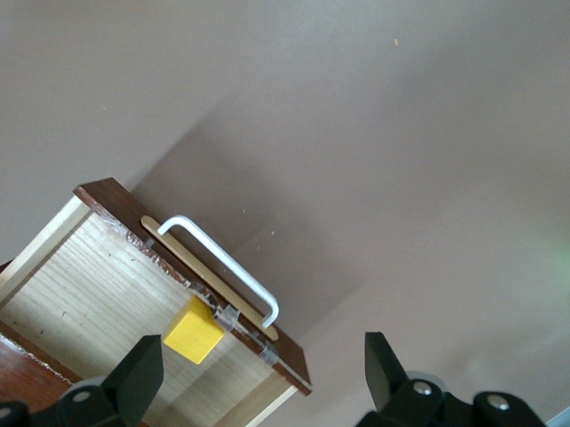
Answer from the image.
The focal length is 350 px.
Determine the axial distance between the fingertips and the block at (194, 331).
203 mm along the approach axis.
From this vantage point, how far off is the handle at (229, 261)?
382 mm.
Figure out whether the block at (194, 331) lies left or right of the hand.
I'd say left.
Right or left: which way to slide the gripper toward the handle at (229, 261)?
Left, judging by the image.
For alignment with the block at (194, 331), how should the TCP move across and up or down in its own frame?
You'd move 88 mm left and 92 mm down.
